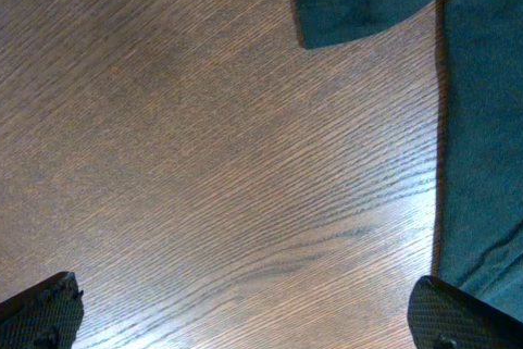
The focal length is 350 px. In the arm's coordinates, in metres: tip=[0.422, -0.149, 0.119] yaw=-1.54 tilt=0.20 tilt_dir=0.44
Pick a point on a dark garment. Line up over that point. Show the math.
Dark garment: pixel (517, 258)
Where the gripper would land: (262, 170)
Gap right in the picture: about 0.159 m
Gap up in the picture: about -0.051 m
Picture right, in the arm's axes = (cos(yaw), sin(yaw)) = (cos(-1.54), sin(-1.54)) = (0.031, -1.000)
Picture up, in the arm's axes = (-sin(yaw), cos(yaw)) = (1.000, 0.031)
Move = gap right * picture right + gap up * picture up = 0.159 * (0.031, -1.000) + (-0.051) * (1.000, 0.031) = (-0.046, -0.161) m
Target = tip + move = (0.422, -0.149) + (-0.046, -0.161) = (0.376, -0.310) m
Length of the move = sqrt((-0.046)^2 + (-0.161)^2) = 0.167 m
Lined up already (within 0.02 m)? 0.167 >= 0.02, so no
